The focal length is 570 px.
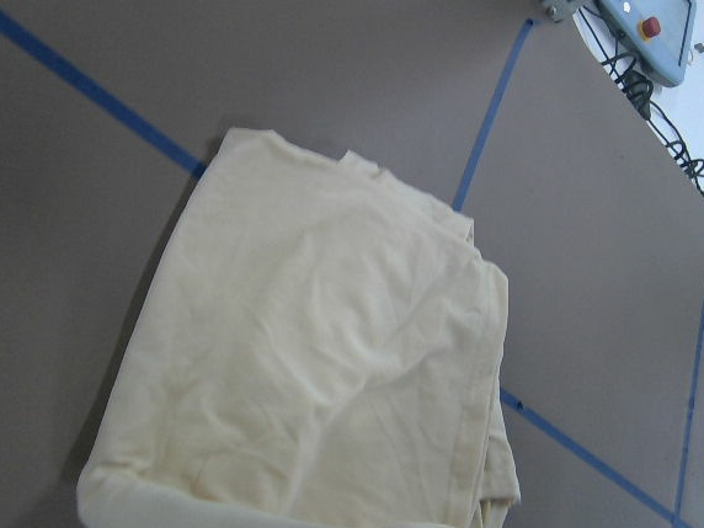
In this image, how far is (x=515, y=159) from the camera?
522 mm

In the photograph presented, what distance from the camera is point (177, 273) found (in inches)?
12.78

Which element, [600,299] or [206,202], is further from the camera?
[600,299]

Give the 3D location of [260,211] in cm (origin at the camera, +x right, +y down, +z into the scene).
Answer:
(-5.7, -3.3, 35.8)

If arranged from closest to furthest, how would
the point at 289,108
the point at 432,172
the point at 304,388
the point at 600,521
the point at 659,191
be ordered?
the point at 304,388 → the point at 289,108 → the point at 432,172 → the point at 600,521 → the point at 659,191

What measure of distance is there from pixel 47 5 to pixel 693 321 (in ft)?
2.300

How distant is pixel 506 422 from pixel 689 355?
1.076 ft

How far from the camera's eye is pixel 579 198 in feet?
1.872

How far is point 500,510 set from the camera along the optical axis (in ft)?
1.426

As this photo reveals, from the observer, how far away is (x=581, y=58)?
0.617 m

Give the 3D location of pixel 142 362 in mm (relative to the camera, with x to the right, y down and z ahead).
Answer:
(-110, 52, 303)

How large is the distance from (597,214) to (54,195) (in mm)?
497

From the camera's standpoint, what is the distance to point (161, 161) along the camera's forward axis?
0.332 meters

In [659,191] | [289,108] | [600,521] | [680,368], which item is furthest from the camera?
[659,191]

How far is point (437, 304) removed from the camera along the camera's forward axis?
421mm

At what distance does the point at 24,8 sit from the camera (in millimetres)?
304

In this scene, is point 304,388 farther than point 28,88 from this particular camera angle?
Yes

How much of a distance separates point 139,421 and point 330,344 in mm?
124

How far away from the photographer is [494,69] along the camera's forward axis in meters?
0.526

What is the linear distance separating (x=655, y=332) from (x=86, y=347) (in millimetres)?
564

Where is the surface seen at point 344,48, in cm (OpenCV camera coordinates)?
(-0.6, -15.9, 42.7)

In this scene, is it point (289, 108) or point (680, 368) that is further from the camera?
point (680, 368)

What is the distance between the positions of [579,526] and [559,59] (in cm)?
45.1
